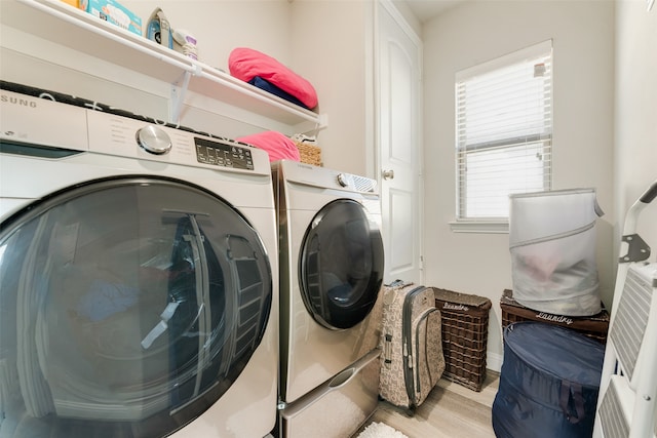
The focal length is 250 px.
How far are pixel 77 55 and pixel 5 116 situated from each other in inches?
35.3

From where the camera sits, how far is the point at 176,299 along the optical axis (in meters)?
0.55

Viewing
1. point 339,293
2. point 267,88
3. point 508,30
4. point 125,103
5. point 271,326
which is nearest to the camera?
point 271,326

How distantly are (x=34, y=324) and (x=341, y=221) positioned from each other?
2.54 ft

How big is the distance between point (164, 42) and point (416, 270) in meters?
1.97

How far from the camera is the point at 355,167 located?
1.51 meters

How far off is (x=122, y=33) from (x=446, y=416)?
2.10 metres

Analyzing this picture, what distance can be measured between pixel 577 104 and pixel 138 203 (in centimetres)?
215

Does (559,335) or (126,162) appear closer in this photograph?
(126,162)

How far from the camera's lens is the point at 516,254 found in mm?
1323

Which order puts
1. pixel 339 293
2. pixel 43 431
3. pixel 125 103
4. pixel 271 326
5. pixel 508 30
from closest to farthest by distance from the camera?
pixel 43 431, pixel 271 326, pixel 339 293, pixel 125 103, pixel 508 30

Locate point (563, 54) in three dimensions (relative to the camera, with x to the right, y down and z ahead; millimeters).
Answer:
(1390, -973, 1504)

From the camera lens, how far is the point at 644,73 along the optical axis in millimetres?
828

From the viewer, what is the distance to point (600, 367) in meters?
0.92

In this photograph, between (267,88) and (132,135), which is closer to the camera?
(132,135)

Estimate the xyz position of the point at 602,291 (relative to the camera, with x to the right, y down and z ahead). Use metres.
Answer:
(1.50, 0.40, 1.39)

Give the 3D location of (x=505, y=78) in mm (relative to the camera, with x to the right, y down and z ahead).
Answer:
(1202, -955, 1723)

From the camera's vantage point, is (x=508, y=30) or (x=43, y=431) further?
(x=508, y=30)

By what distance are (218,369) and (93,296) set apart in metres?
0.31

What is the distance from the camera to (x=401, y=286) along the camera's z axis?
4.66 feet

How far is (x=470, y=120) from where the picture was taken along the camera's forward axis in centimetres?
184

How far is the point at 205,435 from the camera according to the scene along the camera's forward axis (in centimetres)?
60

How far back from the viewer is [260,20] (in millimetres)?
1648
